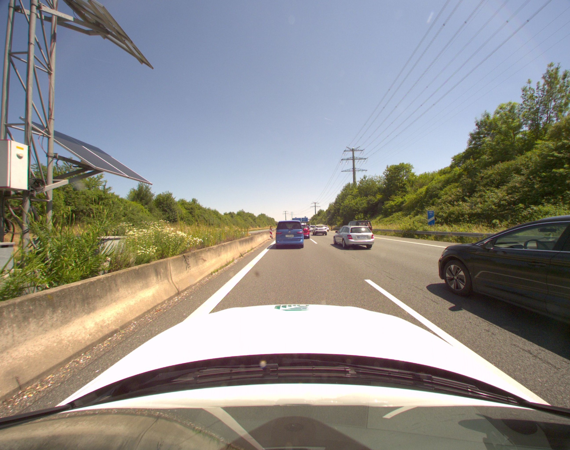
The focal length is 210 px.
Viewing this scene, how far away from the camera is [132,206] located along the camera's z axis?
36.4 metres

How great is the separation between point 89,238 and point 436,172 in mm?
42992

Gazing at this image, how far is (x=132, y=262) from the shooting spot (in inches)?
159

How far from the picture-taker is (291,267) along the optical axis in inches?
300

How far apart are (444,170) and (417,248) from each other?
97.8 ft

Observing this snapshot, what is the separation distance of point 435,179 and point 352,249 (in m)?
25.6

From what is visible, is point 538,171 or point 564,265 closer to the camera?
point 564,265

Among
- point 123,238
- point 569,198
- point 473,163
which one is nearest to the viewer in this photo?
point 123,238

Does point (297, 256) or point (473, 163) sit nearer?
point (297, 256)

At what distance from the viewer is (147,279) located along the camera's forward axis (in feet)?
13.2

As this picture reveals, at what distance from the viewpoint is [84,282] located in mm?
2836

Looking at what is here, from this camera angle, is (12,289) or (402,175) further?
(402,175)

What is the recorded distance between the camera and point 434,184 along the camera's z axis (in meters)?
29.0

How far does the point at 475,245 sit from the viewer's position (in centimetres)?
411

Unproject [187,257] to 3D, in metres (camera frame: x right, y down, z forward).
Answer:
(-2.67, 0.88, 5.62)

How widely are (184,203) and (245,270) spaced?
61.4 meters

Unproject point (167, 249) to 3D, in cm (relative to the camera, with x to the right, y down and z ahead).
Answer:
(-303, 63, 534)

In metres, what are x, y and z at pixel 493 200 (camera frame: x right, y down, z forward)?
(15.90, -1.78, 16.56)

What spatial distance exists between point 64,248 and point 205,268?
12.8ft

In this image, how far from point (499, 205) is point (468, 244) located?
58.4 ft

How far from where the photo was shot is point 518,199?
1534cm

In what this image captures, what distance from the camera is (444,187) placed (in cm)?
2714

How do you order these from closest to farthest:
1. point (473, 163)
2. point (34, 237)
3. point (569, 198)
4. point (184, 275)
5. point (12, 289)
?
point (12, 289) → point (34, 237) → point (184, 275) → point (569, 198) → point (473, 163)
